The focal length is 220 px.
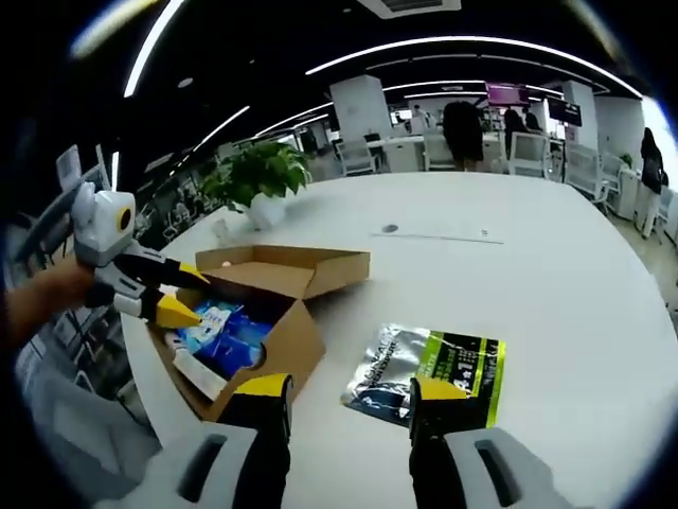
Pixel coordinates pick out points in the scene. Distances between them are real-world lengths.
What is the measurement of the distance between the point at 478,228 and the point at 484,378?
13.40 inches

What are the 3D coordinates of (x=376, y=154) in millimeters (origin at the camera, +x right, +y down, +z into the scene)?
(420, -1787, 3041)

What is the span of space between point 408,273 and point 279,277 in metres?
0.208

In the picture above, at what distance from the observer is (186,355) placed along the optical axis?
8.59 inches

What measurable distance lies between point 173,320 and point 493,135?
11.435 ft

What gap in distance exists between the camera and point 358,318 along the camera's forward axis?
30.5 centimetres

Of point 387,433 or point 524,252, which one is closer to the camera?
point 387,433

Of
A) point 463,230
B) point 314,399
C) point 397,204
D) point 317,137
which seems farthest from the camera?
point 317,137

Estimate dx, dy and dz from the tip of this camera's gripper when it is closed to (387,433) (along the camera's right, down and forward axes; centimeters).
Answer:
(2.5, 9.7, 4.2)

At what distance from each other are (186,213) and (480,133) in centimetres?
618.6

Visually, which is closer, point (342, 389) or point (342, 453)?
point (342, 453)

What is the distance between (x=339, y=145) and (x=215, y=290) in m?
3.254

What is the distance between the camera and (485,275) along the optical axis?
12.05 inches

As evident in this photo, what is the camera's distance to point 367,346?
0.264 m

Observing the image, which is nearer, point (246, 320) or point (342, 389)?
point (342, 389)

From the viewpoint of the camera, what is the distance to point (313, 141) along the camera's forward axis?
511.3cm

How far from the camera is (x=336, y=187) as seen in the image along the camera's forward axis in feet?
3.242

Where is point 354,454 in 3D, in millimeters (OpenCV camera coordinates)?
(5, 170, 158)

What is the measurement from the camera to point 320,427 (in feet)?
0.617

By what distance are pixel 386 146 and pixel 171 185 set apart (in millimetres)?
5240

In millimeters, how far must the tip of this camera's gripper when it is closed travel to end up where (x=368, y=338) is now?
149

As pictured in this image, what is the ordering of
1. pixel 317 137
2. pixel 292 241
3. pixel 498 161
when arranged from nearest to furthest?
pixel 292 241 → pixel 498 161 → pixel 317 137

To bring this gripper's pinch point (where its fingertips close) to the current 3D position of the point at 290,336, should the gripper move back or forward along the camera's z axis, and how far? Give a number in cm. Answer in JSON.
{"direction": "forward", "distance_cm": 8.5}

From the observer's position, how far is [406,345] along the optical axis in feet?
0.817

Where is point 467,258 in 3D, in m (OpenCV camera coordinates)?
(0.207, -0.024, 0.351)

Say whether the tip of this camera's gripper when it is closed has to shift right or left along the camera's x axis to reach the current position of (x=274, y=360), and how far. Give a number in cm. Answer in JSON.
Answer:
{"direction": "left", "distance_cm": 8.2}

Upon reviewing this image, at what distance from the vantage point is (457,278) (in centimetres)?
32.0
